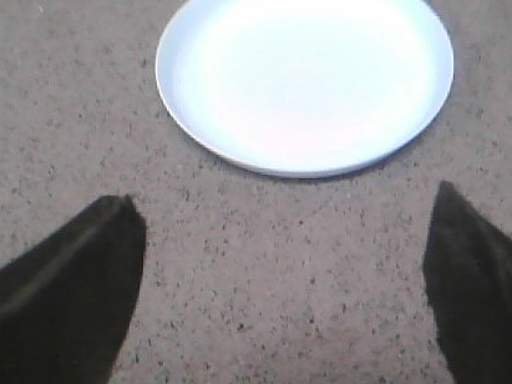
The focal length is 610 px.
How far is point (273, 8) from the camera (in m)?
0.437
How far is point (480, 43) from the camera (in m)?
0.409
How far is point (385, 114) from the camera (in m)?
0.372
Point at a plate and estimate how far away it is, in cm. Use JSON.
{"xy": [300, 67], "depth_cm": 40.3}
